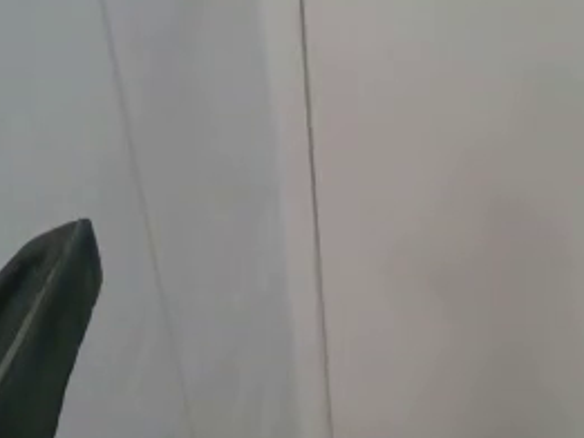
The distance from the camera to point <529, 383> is 27 inches.
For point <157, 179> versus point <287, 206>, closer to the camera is point <157, 179>.
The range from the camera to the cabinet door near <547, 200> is 24 inches.
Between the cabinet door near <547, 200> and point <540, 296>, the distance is 4 inches.
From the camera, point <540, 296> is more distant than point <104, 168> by 6 inches.
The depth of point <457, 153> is 24 inches.
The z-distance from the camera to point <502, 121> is 23 inches.
